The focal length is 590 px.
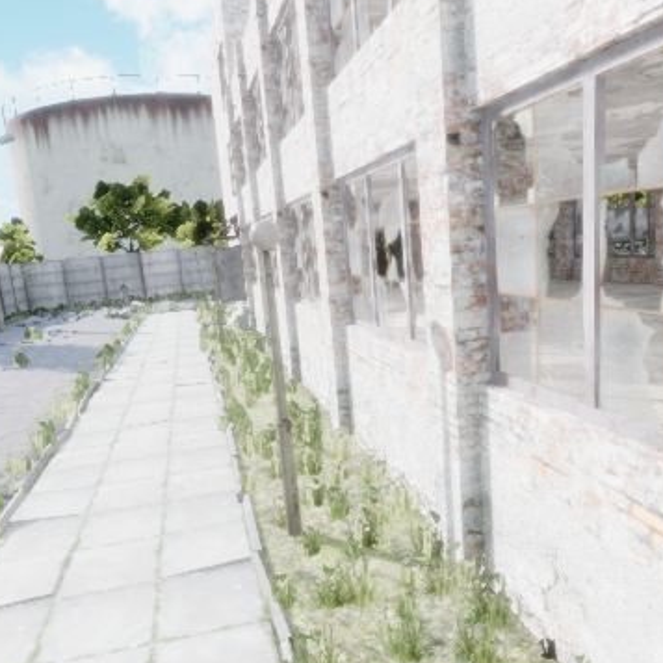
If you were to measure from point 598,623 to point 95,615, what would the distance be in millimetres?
4248

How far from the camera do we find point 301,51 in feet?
30.4

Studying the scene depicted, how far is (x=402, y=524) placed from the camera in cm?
668

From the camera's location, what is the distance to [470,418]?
5211 millimetres

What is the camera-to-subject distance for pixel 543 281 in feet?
68.1

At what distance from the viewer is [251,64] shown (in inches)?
624

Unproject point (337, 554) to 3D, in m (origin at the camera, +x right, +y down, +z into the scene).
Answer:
(0.04, 2.34, 6.12)

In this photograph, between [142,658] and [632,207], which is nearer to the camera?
[142,658]

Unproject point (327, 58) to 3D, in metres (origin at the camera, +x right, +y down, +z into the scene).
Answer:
(-0.09, -4.00, 8.96)

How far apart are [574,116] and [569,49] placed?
4.21 metres

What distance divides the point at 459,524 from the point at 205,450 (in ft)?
17.8

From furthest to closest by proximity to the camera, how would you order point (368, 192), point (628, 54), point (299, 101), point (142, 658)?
1. point (299, 101)
2. point (368, 192)
3. point (142, 658)
4. point (628, 54)

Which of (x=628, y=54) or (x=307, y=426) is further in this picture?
(x=307, y=426)

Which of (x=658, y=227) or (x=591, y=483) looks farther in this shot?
(x=658, y=227)

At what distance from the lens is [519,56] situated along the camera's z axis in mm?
4103

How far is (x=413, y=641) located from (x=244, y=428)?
5.27m

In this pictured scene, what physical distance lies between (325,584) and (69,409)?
921 centimetres

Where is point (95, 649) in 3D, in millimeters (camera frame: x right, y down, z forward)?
(-2013, 2706, 4833)

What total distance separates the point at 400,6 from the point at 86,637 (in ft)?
21.4

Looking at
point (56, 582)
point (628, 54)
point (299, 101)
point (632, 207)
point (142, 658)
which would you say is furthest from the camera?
point (299, 101)

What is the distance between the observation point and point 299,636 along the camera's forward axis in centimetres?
415

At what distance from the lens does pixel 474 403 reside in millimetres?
5199

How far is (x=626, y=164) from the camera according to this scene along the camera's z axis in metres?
15.5
